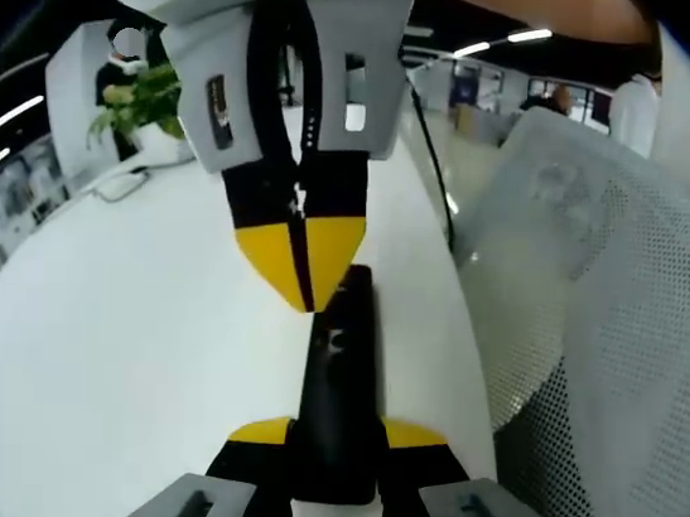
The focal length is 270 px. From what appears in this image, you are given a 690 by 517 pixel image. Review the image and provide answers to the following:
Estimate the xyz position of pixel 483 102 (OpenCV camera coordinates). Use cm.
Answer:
(226.9, -262.1, 341.8)

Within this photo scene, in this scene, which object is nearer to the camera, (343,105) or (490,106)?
(343,105)

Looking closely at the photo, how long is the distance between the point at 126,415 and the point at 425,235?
287 millimetres

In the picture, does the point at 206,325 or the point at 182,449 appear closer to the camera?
the point at 182,449

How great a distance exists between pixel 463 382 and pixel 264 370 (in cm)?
11.7

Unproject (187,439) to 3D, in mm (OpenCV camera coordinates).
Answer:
(-88, 98, 103)

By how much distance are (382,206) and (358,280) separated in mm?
141

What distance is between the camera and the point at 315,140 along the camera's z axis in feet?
0.270

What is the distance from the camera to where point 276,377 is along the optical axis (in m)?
0.139

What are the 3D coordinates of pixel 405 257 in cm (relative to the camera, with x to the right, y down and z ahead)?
(5.1, -0.1, 22.0)

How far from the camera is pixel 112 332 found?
15.6cm

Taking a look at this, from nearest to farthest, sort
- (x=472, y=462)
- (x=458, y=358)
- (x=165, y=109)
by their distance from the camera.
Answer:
(x=472, y=462) → (x=458, y=358) → (x=165, y=109)

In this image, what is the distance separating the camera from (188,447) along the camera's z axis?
99mm

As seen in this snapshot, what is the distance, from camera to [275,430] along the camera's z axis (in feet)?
0.270

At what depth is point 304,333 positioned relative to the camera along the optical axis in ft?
0.538

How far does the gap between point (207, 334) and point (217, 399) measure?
0.167 feet

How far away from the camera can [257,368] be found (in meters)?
0.144

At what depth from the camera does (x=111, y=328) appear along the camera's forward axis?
159 millimetres

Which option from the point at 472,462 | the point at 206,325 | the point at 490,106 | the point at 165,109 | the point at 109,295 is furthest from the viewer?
the point at 490,106

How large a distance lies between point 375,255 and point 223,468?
192mm

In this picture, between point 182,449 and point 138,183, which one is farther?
point 138,183

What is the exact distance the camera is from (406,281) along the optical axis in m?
0.197

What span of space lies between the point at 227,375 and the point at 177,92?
1.946 ft
